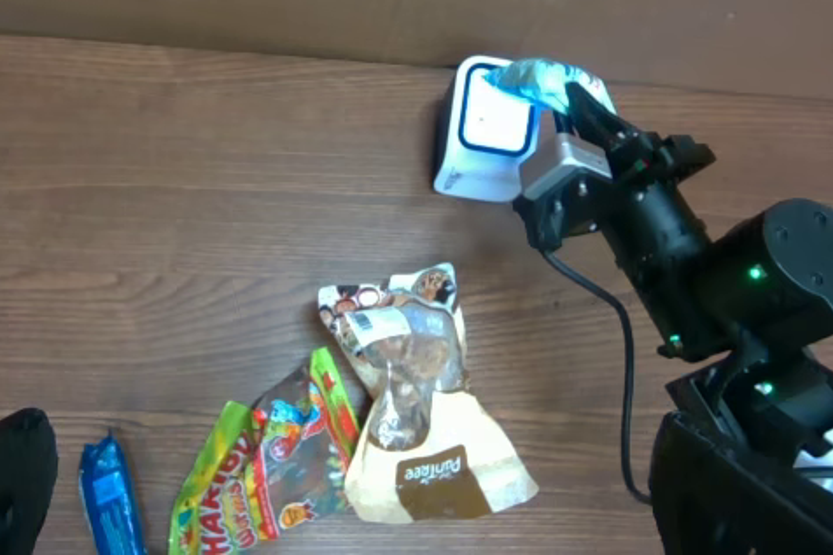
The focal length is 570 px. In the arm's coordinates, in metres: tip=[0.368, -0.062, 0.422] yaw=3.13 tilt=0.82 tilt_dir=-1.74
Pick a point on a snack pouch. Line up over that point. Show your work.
Snack pouch: at (265, 482)
Going straight down, the gripper lands at: (264, 445)
Gap right in the picture ≈ 0.001 m
Gap up in the picture ≈ -0.027 m
Picture right, in the arm's axes = (cos(yaw), sin(yaw)) = (cos(3.13), sin(3.13)) = (-1.000, 0.012)
Picture up, in the arm's axes = (-sin(yaw), cos(yaw)) = (-0.012, -1.000)
Move = gap right · picture right + gap up · picture up = 0.001 · (-1.000, 0.012) + (-0.027) · (-0.012, -1.000) = (-0.001, 0.027) m
Target = tip + move = (0.368, -0.062) + (-0.001, 0.027) = (0.367, -0.035) m
Length of the move = √((-0.001)² + 0.027²) = 0.027 m
Lined up before the move (within 0.02 m)? 0.027 ≥ 0.02, so no
